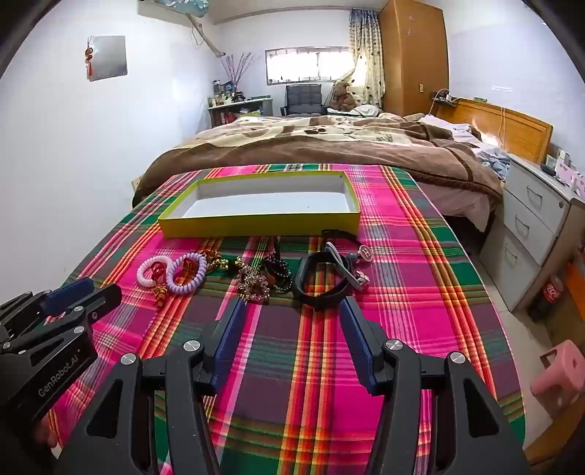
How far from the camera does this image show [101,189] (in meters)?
1.102

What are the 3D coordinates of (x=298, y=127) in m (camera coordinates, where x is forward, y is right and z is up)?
(1.171, 0.042, 0.676)

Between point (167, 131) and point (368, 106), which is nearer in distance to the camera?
point (167, 131)

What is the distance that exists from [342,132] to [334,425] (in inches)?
48.06

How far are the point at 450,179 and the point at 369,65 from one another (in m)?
2.406

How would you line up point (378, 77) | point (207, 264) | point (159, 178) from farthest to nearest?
point (378, 77) → point (159, 178) → point (207, 264)

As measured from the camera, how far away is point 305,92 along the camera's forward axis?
2375mm

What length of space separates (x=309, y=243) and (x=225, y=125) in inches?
55.10

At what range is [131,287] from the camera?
0.224 meters

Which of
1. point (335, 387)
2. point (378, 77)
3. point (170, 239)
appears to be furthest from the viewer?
point (378, 77)

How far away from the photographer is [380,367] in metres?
0.068

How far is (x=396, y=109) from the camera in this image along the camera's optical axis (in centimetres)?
190.3

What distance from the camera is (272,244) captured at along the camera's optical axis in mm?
274

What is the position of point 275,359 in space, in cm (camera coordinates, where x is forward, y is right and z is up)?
(15.7, -1.2, -8.8)

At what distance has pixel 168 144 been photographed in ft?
5.776

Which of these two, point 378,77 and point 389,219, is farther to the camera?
point 378,77

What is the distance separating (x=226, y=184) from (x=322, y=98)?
9.008 feet

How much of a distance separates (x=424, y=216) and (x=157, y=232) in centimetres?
42.5

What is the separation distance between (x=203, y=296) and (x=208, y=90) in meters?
3.015

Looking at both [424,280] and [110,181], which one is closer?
[424,280]

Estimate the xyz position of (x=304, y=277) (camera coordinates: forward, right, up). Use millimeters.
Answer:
(210, 13, -30)

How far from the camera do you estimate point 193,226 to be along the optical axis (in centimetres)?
28.3

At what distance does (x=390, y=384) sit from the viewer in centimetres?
6.1
